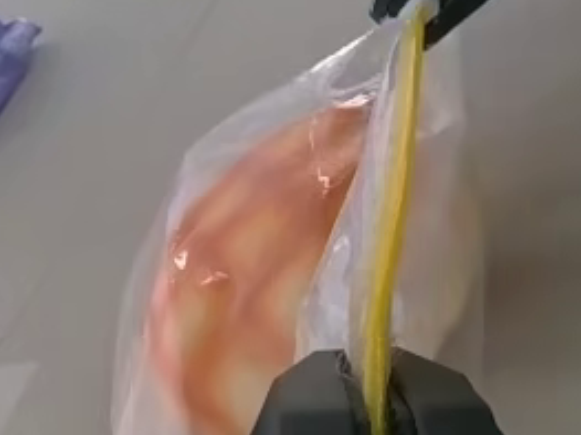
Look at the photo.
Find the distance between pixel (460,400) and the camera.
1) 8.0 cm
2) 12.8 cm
1) 8.0 cm
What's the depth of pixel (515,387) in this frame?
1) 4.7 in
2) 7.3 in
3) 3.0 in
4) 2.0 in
2) 7.3 in
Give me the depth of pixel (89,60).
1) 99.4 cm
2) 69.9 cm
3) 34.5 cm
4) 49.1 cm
4) 49.1 cm
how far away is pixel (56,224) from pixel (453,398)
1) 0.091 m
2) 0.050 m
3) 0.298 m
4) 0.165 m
3) 0.298 m
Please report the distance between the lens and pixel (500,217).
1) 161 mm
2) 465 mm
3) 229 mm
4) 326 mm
3) 229 mm
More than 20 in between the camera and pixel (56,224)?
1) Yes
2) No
2) No
